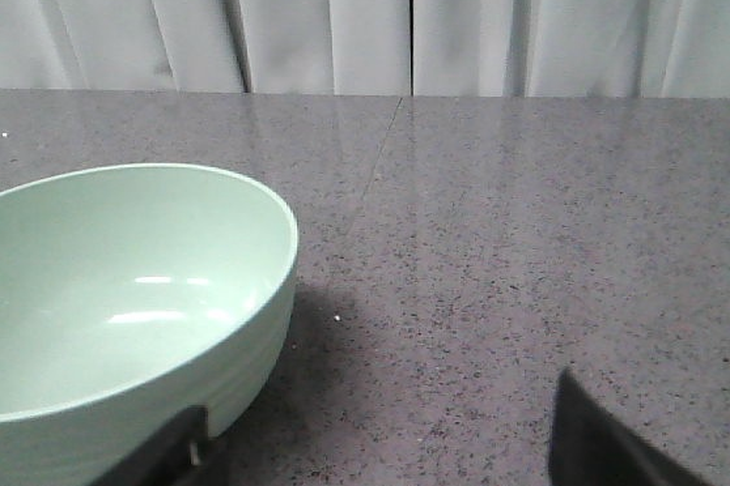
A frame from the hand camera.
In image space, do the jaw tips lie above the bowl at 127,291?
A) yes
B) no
B)
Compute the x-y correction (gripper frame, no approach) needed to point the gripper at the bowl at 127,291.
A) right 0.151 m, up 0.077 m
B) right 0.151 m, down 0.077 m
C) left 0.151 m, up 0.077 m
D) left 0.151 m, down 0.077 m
D)
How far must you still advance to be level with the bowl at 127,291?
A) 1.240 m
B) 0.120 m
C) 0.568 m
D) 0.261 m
D)
